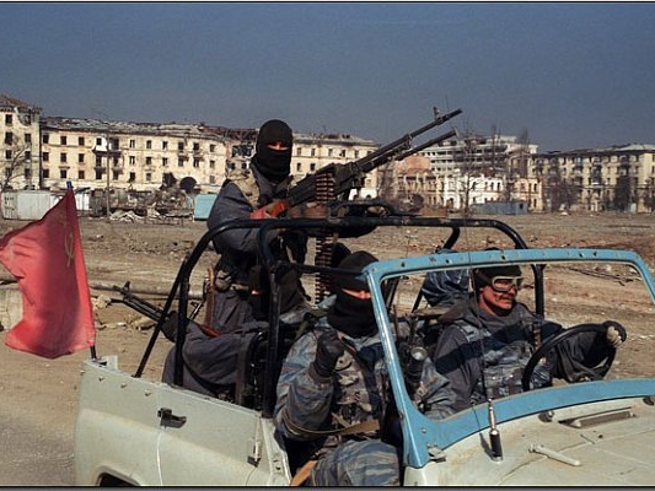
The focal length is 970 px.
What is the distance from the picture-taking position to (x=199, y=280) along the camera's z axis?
19848 mm

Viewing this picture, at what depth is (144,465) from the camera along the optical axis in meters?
4.21

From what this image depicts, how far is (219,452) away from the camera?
12.7ft

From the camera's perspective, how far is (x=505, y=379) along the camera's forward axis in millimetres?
4122

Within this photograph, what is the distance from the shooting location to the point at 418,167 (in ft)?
206

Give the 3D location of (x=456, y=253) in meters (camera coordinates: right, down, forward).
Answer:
(0.51, 0.03, 3.83)

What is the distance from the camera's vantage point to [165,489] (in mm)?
4032

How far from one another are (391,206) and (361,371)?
1.24m

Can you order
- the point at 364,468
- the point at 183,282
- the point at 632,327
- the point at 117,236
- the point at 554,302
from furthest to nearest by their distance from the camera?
the point at 117,236
the point at 554,302
the point at 632,327
the point at 183,282
the point at 364,468

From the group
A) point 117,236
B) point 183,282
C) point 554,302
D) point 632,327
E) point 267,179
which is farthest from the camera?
point 117,236

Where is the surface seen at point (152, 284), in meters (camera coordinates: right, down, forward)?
(-3.74, 0.83, 20.66)

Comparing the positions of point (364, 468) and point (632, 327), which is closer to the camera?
point (364, 468)

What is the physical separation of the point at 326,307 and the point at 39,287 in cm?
232

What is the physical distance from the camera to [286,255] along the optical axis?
4979mm

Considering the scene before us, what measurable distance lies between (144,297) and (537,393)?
1195cm

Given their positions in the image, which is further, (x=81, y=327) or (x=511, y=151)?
(x=511, y=151)

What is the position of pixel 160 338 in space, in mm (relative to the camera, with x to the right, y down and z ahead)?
(-2090, 1160, 12072)

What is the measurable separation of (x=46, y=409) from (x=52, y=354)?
10.6 ft

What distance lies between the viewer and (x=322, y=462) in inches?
140

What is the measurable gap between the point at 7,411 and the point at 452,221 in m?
5.54

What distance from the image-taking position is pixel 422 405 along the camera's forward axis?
3.68m

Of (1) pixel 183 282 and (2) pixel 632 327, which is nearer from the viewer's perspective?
(1) pixel 183 282

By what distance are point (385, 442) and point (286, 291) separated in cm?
81
